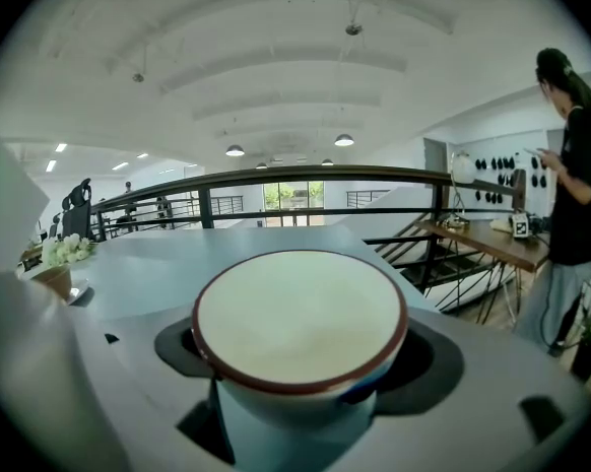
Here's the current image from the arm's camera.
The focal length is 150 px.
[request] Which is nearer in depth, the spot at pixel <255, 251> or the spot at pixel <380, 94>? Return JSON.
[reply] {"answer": "spot at pixel <255, 251>"}
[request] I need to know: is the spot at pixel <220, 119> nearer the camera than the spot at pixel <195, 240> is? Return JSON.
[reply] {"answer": false}
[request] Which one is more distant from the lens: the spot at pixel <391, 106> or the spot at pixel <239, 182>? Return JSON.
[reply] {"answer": "spot at pixel <391, 106>"}
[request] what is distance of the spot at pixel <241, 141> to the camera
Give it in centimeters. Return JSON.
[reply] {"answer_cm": 482}
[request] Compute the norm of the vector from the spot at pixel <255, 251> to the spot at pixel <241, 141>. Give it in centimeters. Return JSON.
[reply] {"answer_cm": 594}
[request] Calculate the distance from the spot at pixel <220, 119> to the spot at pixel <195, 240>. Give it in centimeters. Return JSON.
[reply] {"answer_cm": 512}
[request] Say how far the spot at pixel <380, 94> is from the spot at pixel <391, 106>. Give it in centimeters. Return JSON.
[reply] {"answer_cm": 48}
